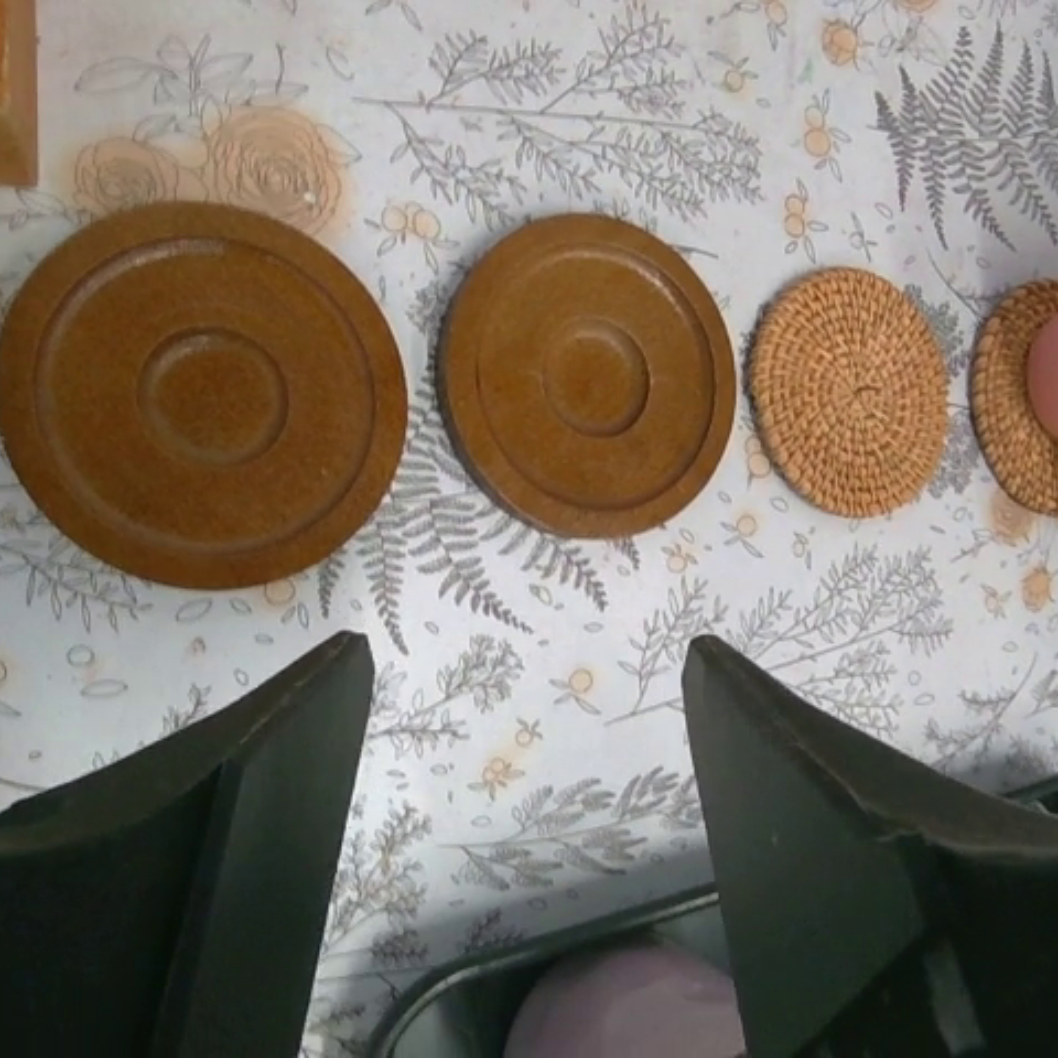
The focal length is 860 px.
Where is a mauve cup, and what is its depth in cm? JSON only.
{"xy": [651, 1001], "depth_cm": 25.1}
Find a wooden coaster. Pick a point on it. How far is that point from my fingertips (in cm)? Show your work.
Where the fingertips would meet: at (523, 647), depth ≈ 14.9 cm
Wooden coaster: at (203, 391), depth ≈ 24.2 cm
Ahead = object depth - fingertip depth = 24.2 - 14.9 = 9.3 cm
Right of the fingertips ≈ -9.3 cm
Down from the fingertips ≈ -6.1 cm
Straight-line distance = √(ahead² + right² + down²) = √(9.3² + (-9.3)² + (-6.1)²) = 14.5 cm
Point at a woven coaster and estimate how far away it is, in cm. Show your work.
Pixel: (845, 362)
Edges: (848, 270), (848, 516)
Span in the image = 516 - 270 = 246 px
Actual span ≈ 9.8 cm
Distance = focal length · actual span / span in the image = 860 · 9.8 / 246 = 34.3 cm
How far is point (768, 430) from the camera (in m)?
0.321
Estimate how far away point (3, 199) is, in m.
0.227
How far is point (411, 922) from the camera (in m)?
0.273
